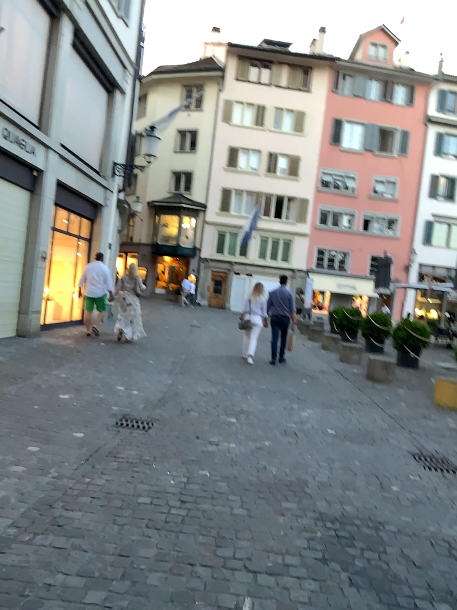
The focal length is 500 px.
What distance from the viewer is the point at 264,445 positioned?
4.59 m

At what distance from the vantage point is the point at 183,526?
112 inches

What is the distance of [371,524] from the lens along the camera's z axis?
3199 millimetres

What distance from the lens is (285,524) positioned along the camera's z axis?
119 inches

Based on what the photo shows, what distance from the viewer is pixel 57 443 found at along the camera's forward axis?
406 centimetres

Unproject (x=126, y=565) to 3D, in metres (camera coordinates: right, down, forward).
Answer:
(-0.49, 1.28, 2.43)

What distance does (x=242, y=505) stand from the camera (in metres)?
3.23

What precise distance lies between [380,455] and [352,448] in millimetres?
272

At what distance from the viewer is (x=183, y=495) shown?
3279 millimetres

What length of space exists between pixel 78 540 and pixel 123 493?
2.09 feet

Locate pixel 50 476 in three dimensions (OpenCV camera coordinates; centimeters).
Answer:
(-119, 119, 339)

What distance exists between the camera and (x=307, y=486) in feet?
12.2

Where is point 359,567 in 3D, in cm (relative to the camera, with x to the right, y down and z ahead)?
(69, 140, 264)

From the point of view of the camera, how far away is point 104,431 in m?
4.52
